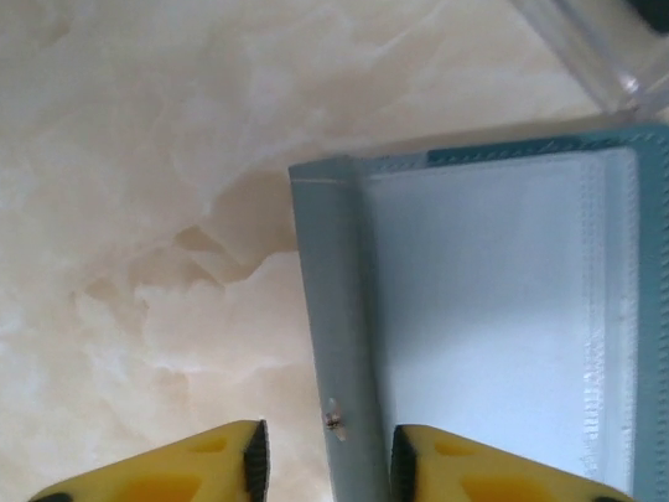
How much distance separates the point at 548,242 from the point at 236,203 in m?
0.085

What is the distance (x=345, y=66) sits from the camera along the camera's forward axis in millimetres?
128

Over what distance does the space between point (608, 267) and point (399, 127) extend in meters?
0.065

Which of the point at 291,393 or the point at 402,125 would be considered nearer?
the point at 402,125

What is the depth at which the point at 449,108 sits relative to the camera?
12.6cm

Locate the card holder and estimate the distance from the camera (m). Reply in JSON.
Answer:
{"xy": [496, 325], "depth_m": 0.131}

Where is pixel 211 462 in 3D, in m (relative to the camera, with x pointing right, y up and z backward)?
(-0.018, -0.032, -0.071)

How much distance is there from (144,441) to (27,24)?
13.4 cm

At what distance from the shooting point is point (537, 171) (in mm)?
124

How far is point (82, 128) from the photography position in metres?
0.143

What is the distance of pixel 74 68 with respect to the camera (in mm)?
140

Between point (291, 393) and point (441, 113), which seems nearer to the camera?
point (441, 113)

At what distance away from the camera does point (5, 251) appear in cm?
15.6

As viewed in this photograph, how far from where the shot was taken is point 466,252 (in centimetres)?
12.9

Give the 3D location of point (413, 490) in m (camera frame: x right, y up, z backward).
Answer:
(0.012, -0.038, -0.076)

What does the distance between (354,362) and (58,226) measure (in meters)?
0.101

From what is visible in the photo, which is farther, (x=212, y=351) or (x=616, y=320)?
(x=212, y=351)

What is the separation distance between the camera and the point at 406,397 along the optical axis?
0.137 metres
